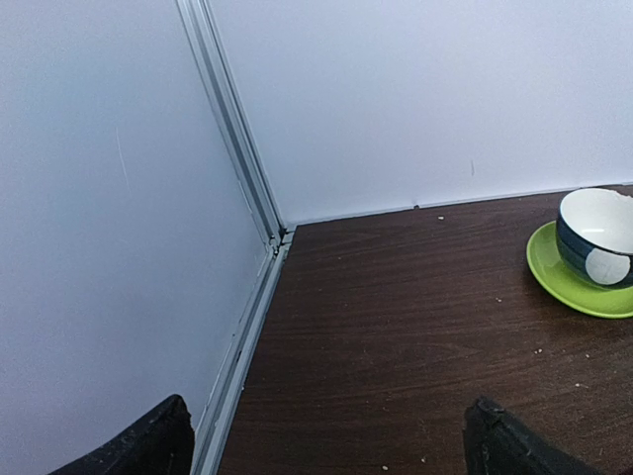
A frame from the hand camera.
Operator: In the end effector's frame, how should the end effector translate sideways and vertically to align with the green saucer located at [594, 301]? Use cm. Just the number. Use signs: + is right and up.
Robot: 24.1, -5.2
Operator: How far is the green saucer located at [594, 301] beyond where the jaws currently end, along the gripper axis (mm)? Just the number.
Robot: 128
